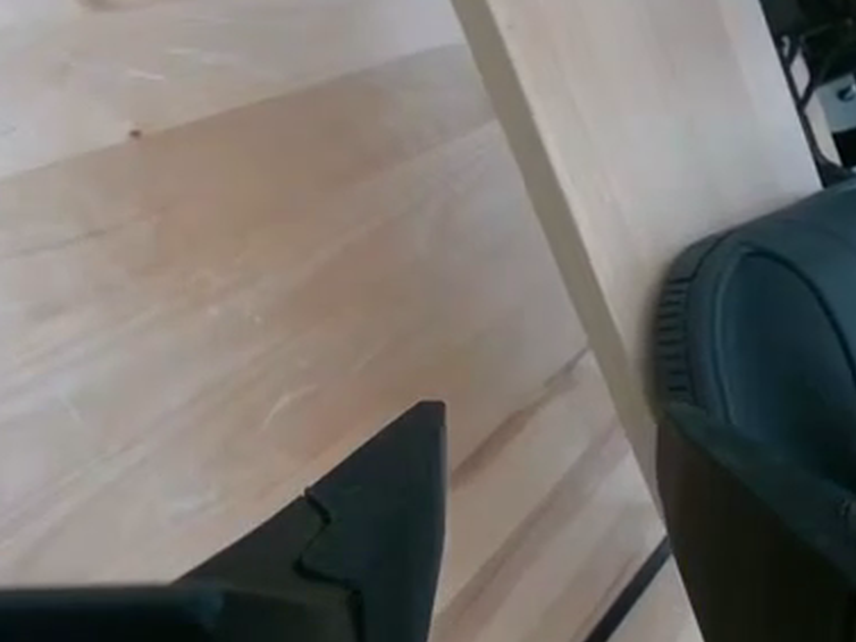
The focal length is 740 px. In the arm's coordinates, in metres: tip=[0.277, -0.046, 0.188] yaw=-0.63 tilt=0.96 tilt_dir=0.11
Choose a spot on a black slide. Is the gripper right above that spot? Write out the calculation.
Black slide: at (850, 341)
Spot straight below the gripper: (99, 467)
Offset right in the picture ≈ 0.131 m
Offset up in the picture ≈ 0.034 m
Picture right, in the arm's axes = (cos(yaw), sin(yaw)) = (cos(-0.63), sin(-0.63)) = (0.808, -0.589)
Picture up, in the arm's axes = (-sin(yaw), cos(yaw)) = (0.589, 0.808)
Move = offset right × picture right + offset up × picture up = 0.131 × (0.808, -0.589) + 0.034 × (0.589, 0.808) = (0.126, -0.050) m
New position = tip + move = (0.277, -0.046) + (0.126, -0.050) = (0.403, -0.096) m
Distance to move = √(0.126² + (-0.050)²) = 0.136 m
Lined up (within 0.02 m)? 0.136 ≥ 0.02, so no
